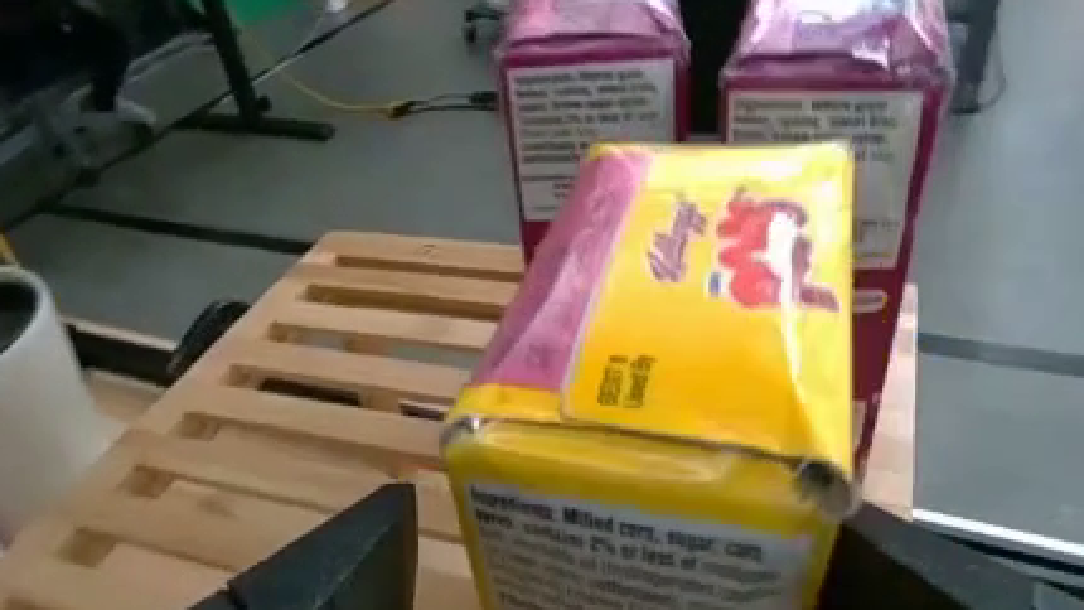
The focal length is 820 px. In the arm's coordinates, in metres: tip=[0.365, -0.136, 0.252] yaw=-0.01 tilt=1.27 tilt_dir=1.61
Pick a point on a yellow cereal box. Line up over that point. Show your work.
Yellow cereal box: pixel (684, 449)
Spot straight below the gripper: (616, 514)
Error right in the picture ≈ 0.007 m
Error up in the picture ≈ -0.015 m (as if seen from straight overhead; perspective puts the point's pixel above the landing spot)
Picture right, in the arm's axes = (cos(yaw), sin(yaw)) = (cos(-0.01), sin(-0.01)) = (1.000, -0.010)
Picture up, in the arm's axes = (-sin(yaw), cos(yaw)) = (0.010, 1.000)
Move = error right · picture right + error up · picture up = 0.007 · (1.000, -0.010) + (-0.015) · (0.010, 1.000) = (0.007, -0.015) m
Goal = tip + move = (0.365, -0.136) + (0.007, -0.015) = (0.372, -0.151) m
Distance to move = √(0.007² + (-0.015)²) = 0.017 m
Lined up before moving (within 0.02 m)? 0.017 < 0.02, so yes
